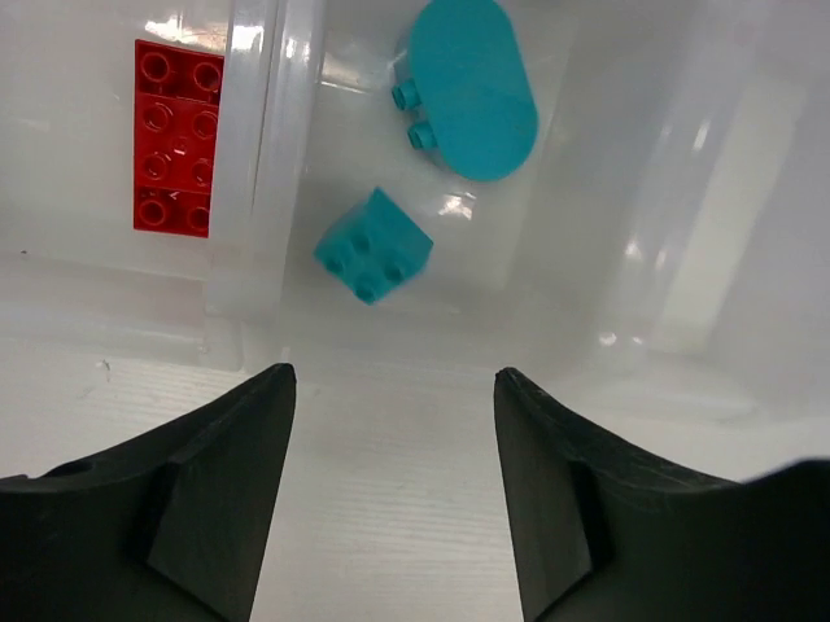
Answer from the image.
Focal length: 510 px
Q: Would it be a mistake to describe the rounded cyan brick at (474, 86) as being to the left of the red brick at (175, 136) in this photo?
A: yes
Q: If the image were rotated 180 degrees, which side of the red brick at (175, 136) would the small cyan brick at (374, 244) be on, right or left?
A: left
